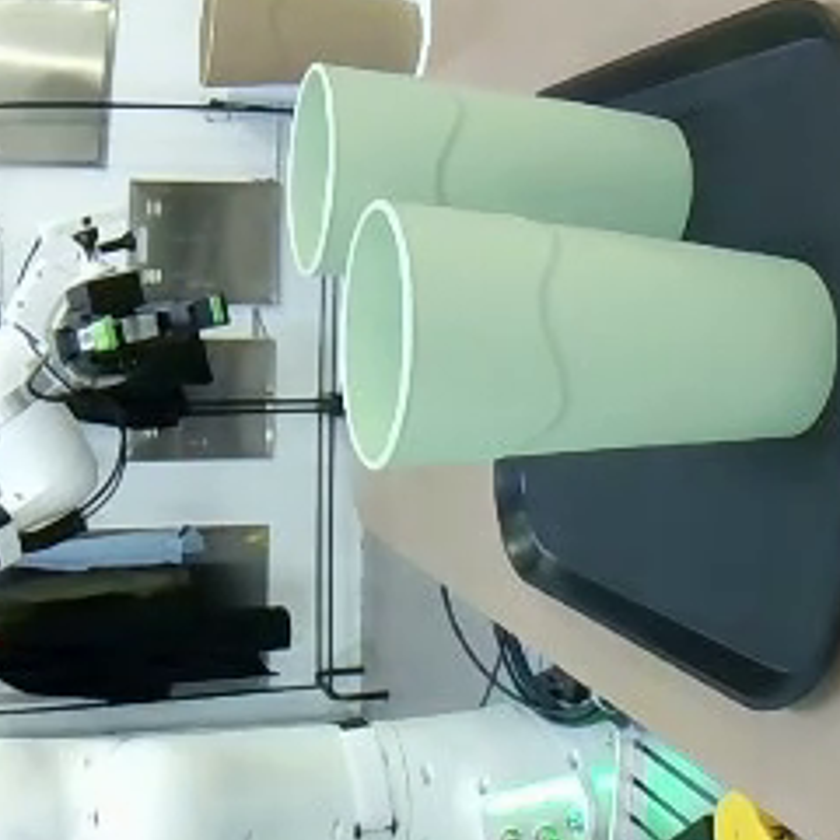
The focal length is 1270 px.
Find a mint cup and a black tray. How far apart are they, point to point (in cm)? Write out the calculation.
Mint cup: at (376, 138), depth ≈ 45.2 cm
Black tray: at (712, 551), depth ≈ 52.1 cm
Offset across the image ≈ 20.2 cm
Depth offset = 52.1 - 45.2 = 6.9 cm
Total distance = √(offset across the image² + depth offset²) = √(20.2² + 6.9²) = 21.3 cm
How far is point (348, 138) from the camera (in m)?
0.447
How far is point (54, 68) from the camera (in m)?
3.714
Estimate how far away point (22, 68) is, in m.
3.682
